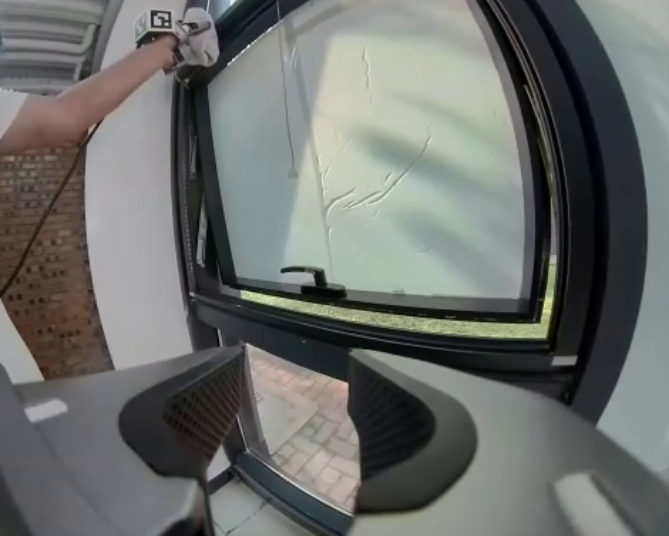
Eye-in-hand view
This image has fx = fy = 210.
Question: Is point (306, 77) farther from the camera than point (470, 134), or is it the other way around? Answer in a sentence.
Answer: Point (306, 77) is further.

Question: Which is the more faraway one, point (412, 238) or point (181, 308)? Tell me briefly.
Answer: Point (181, 308), I'd say.

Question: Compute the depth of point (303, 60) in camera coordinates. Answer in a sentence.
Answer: I'd estimate 14.1in.

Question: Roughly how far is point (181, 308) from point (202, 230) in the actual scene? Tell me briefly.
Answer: Straight line: 9.9in.

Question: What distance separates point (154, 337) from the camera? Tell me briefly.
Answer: 19.1in, roughly.

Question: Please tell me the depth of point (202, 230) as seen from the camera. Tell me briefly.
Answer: Roughly 21.9in.

